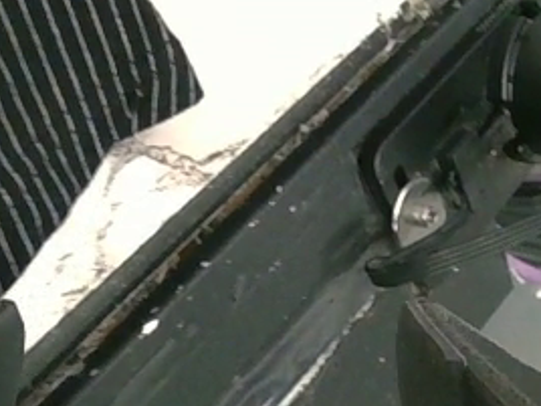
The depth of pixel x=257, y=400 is 267 mm.
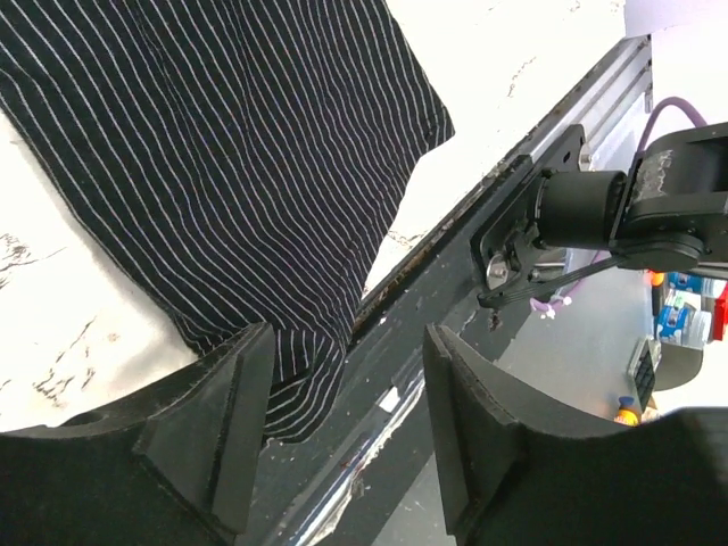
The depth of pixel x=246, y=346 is 117 mm.
